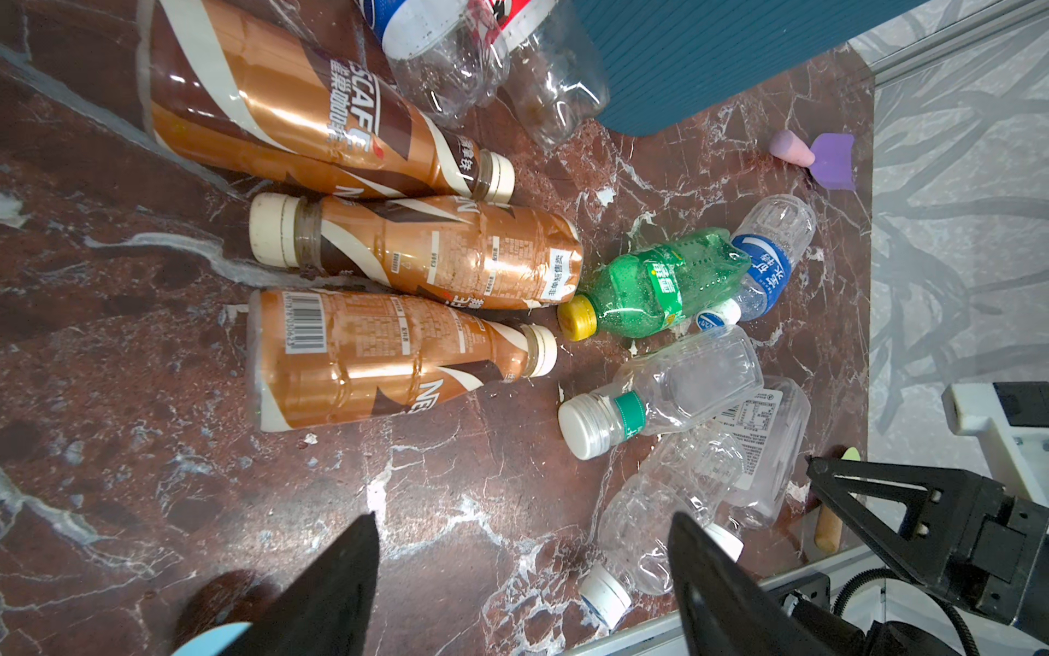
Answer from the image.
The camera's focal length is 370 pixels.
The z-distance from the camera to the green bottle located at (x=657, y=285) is 0.263 m.
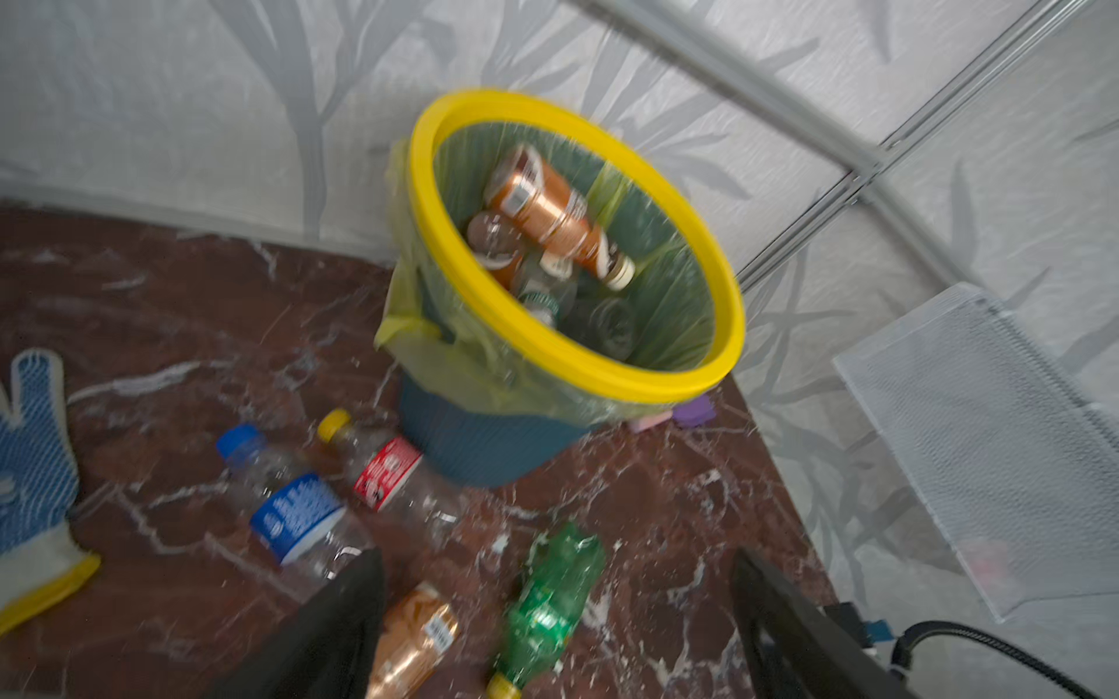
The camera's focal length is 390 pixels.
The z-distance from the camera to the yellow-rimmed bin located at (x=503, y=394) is 0.227 m.
